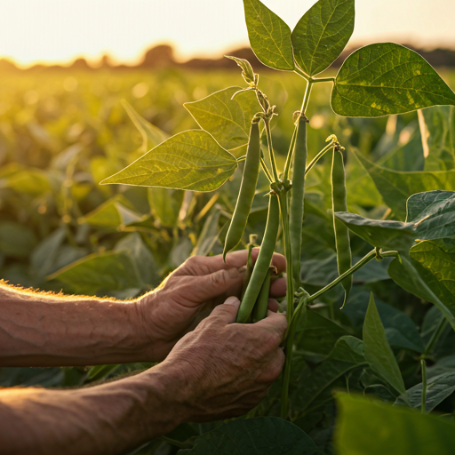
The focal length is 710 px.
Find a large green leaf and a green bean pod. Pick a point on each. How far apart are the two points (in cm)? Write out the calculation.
Large green leaf: at (181, 163), depth: about 57.7 cm
Green bean pod: at (298, 200), depth: about 58.9 cm
Gap across the image: about 9.9 cm
Depth gap = 58.9 - 57.7 = 1.2 cm
Distance = sqrt(gap across the image^2 + depth gap^2) = sqrt(9.9^2 + 1.2^2) = 10.0 cm
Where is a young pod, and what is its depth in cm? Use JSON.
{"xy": [337, 224], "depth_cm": 61.1}
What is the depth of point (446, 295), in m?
0.580
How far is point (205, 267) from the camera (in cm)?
68.6
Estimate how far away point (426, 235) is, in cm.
50.2
